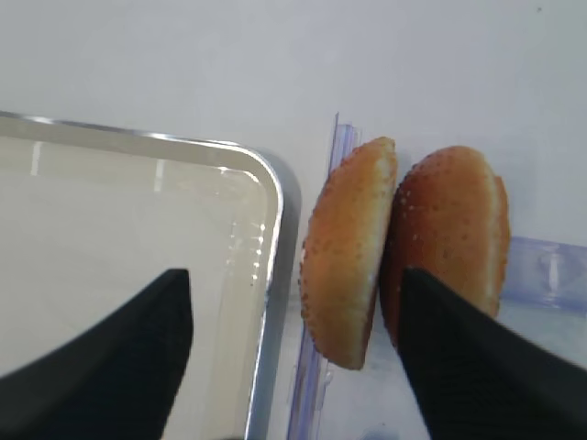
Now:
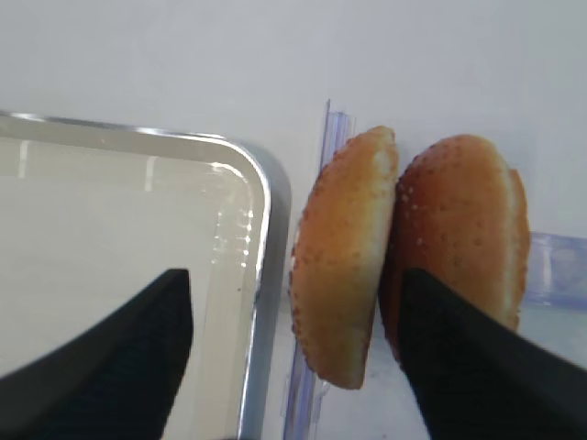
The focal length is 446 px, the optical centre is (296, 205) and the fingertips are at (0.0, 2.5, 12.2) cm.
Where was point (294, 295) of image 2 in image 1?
[303, 282]
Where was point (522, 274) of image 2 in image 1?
[502, 266]
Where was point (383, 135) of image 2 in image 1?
[385, 144]
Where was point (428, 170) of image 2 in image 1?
[424, 176]
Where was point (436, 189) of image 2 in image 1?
[430, 192]
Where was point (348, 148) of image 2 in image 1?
[354, 156]
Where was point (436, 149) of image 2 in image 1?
[431, 158]
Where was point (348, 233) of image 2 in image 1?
[351, 226]
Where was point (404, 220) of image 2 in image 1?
[402, 219]
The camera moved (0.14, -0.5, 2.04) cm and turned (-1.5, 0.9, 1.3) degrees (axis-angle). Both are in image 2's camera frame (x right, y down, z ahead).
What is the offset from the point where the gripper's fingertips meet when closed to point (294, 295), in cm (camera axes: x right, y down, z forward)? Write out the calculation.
Same point in image 1: (303, 282)
Lens distortion: small
Corrected for the turn = (303, 282) rotated by (1.5, -0.9, -1.3) degrees = (298, 270)
Parallax in y = 270 - 295 = -25 px
Pixels from centre = 270 - 205 = 65 px
Depth = (focal length * move down - pixels from centre * move ahead) / parallax = (446 * (-0.5) - 65 * 2.04) / (-25) = (-223 - 132.6) / (-25) = -355.6 / (-25) = 14.2 cm
Right of the camera = (x - centre x) * depth / focal length = (294 - 296) * 14.2 / 446 = -0.1 cm
Down from the camera = (y - centre y) * depth / focal length = (295 - 205) * 14.2 / 446 = 2.9 cm
From the fingertips = (right, down, depth) - fingertips = (-0.1, 2.9, 14.2) - (0.0, 2.5, 12.2) = (-0.1, 0.4, 2.0) cm
Would the fingertips close on that exact spot? no
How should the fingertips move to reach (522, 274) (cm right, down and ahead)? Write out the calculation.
Same point in image 1: (502, 266)
Lens distortion: small
Corrected for the turn = (502, 266) rotated by (1.5, -0.9, -1.3) degrees = (494, 249)
Parallax in x = 494 - 522 = -28 px
Pixels from centre = 494 - 296 = 198 px
Depth = (focal length * move right - pixels from centre * move ahead) / parallax = (446 * 0.14 - 198 * 2.04) / (-28) = (62.44 - 403.92) / (-28) = -341.48 / (-28) = 12.2 cm
Right of the camera = (x - centre x) * depth / focal length = (522 - 296) * 12.2 / 446 = 6.2 cm
Down from the camera = (y - centre y) * depth / focal length = (274 - 205) * 12.2 / 446 = 1.9 cm
From the fingertips = (right, down, depth) - fingertips = (6.2, 1.9, 12.2) - (0.0, 2.5, 12.2) = (6.2, -0.6, 0.0) cm
Would the fingertips close on that exact spot? no
